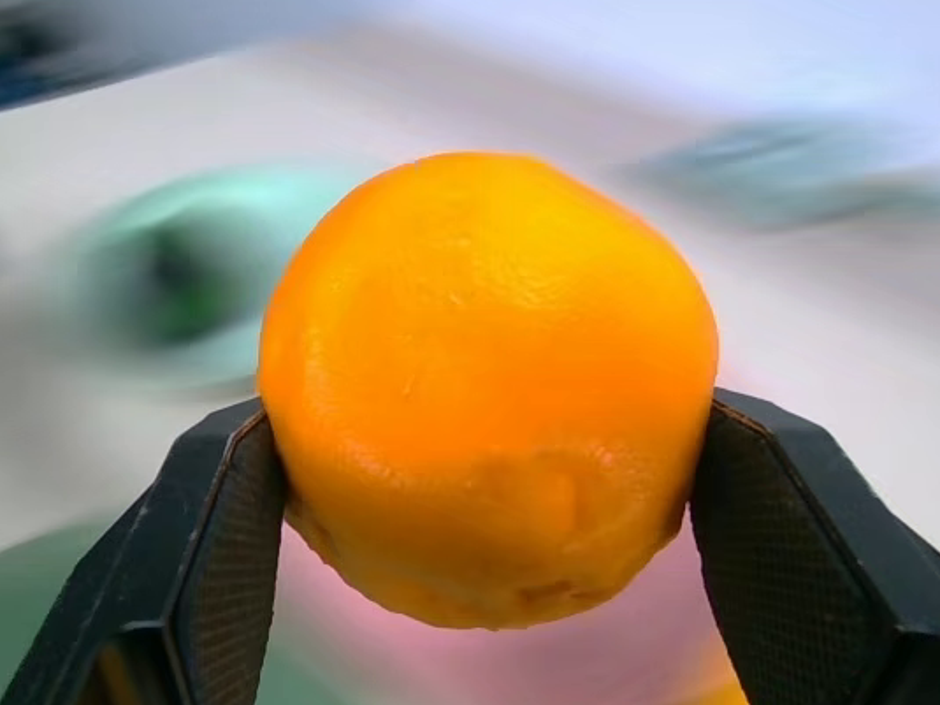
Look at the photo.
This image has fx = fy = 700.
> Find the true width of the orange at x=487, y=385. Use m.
I'd say 0.055 meters.
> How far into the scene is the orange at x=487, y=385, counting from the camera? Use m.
I'd estimate 0.076 meters.
